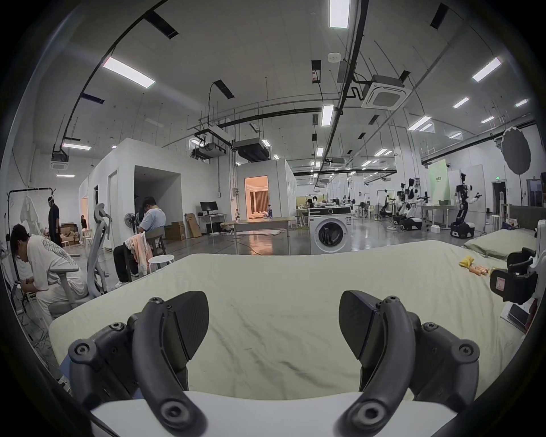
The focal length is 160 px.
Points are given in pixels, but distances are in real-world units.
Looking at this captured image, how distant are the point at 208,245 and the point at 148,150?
335.2 cm

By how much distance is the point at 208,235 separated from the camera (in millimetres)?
5666

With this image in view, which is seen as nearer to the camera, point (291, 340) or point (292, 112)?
point (291, 340)

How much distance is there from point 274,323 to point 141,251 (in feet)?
6.25

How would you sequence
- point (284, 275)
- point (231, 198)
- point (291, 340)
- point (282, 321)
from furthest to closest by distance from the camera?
point (231, 198) → point (284, 275) → point (282, 321) → point (291, 340)

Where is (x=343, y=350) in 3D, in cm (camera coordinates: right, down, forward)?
(15.7, 29.7, 26.0)

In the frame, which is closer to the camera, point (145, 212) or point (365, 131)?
point (145, 212)

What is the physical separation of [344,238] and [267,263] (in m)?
1.53

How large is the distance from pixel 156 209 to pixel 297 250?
2575mm

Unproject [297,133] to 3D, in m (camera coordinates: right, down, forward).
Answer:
(1.337, -4.828, 8.226)

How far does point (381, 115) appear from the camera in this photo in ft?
18.61

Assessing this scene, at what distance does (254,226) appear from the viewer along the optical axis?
6.857ft

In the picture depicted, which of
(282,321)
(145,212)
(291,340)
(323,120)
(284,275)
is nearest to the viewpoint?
(291,340)

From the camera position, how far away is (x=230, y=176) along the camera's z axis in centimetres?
675.6

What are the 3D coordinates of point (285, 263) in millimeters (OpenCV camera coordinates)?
(67, 250, 889)

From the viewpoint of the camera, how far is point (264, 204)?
7654 millimetres

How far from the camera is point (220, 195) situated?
6784mm

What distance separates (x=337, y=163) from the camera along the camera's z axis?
302.87 inches

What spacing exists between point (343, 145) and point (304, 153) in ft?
8.34

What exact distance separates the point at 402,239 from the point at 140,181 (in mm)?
8436

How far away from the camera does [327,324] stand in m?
0.36

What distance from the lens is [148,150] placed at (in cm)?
351.2

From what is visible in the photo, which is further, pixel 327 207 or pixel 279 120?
pixel 279 120
